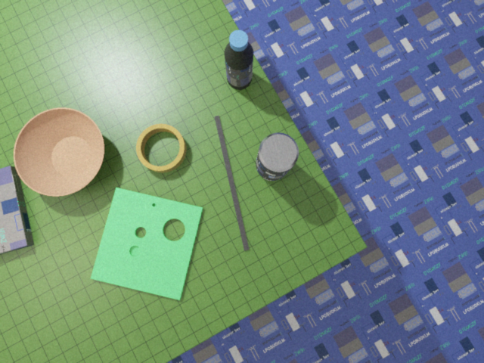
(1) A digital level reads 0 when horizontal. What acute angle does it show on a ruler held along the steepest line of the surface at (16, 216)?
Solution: 1 degree
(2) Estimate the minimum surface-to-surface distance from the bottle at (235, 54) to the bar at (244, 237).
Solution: 6.5 centimetres
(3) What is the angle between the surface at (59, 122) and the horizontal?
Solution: 46 degrees
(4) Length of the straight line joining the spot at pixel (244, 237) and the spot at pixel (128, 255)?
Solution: 22.3 centimetres
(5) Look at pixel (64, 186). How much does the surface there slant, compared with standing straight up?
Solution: 44 degrees
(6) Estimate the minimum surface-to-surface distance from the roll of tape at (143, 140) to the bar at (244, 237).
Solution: 6.8 centimetres
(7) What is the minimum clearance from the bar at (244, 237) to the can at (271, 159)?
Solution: 4.9 centimetres
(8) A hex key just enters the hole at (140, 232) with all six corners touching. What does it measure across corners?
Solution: 2.2 centimetres
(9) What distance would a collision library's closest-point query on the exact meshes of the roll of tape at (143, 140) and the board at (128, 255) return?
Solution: 4.8 centimetres
